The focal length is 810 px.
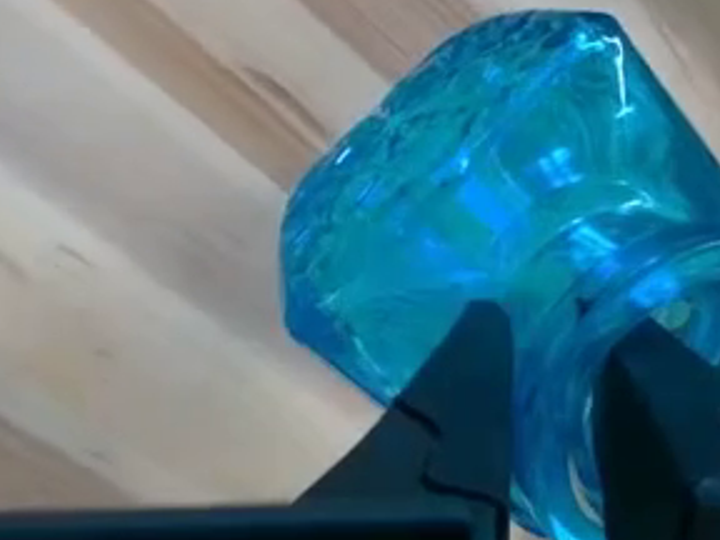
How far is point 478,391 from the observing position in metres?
0.077

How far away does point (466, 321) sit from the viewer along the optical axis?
0.097 meters

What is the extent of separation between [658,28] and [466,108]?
6.15 inches

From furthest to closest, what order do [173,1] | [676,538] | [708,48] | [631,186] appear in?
[708,48]
[173,1]
[631,186]
[676,538]

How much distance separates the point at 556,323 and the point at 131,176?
0.170 m

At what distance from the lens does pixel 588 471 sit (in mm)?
95

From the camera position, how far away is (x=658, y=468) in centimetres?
7.1

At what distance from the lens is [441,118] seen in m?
0.123

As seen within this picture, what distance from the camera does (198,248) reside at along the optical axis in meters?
0.247

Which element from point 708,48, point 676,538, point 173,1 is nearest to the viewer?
point 676,538

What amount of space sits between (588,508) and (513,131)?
51mm

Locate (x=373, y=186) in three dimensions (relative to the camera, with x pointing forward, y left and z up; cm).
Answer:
(12.6, -0.2, 1.3)

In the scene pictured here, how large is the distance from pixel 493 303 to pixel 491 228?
13 mm

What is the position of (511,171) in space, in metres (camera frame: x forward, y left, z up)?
(0.112, -0.021, 0.014)

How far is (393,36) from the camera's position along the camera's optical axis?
23.6cm

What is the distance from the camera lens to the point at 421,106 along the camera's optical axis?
129 mm

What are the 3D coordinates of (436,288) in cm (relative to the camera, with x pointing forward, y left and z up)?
(11.5, -1.1, -0.3)

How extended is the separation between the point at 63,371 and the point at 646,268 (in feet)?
0.658

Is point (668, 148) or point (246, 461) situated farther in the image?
point (246, 461)

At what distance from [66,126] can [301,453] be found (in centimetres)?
12.3

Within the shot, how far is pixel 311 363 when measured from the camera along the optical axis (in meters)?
0.263

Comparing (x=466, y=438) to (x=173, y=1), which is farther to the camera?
(x=173, y=1)
